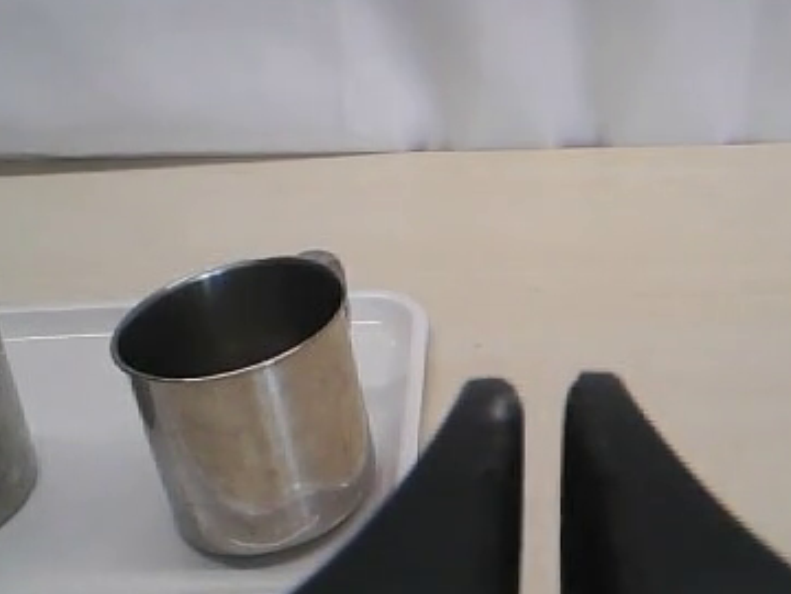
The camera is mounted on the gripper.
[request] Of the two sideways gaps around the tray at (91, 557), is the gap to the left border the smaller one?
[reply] yes
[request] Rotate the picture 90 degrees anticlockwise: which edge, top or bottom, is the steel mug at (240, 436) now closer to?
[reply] bottom
